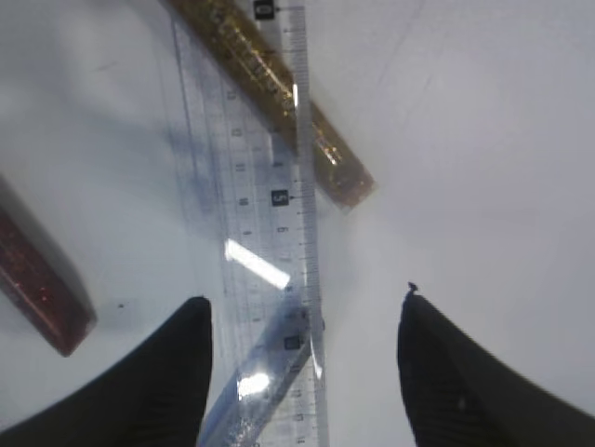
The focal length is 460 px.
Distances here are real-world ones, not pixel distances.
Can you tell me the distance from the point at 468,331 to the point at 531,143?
69 mm

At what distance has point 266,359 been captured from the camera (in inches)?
6.20

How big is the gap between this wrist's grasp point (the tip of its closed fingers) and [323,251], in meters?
0.035

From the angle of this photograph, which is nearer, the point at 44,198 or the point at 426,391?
the point at 426,391

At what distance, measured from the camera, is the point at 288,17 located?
11.6cm

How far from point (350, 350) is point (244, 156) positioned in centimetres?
8.1

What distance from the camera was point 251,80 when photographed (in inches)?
4.73

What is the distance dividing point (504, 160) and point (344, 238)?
2.19 inches

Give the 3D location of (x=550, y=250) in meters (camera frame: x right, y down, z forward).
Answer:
(0.086, 0.015, 0.157)

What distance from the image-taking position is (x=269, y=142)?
0.129 m

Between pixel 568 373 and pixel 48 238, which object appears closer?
pixel 48 238

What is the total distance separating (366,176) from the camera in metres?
0.136

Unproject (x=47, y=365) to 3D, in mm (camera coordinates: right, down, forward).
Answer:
(-85, 54, 157)

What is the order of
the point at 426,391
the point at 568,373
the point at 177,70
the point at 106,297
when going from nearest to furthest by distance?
the point at 426,391 → the point at 177,70 → the point at 106,297 → the point at 568,373

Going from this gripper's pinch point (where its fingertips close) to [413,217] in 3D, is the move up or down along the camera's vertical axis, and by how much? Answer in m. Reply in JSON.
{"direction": "up", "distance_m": 0.029}

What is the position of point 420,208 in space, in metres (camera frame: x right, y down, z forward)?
(0.040, 0.000, 0.148)

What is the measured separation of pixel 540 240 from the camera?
156 mm

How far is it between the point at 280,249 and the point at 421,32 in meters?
0.076

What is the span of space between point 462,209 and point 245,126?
0.246ft

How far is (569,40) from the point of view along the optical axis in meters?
0.134

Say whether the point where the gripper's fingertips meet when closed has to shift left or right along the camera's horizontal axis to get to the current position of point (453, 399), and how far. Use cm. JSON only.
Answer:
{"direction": "right", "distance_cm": 2.6}

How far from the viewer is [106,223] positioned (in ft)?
0.464

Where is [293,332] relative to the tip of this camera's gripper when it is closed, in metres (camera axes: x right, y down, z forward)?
(-0.004, 0.010, 0.031)

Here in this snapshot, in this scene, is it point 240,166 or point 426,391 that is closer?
point 426,391

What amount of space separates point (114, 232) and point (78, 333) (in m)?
0.035

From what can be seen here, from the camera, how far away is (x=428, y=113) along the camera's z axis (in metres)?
0.137

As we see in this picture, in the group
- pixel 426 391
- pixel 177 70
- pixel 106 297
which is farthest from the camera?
pixel 106 297
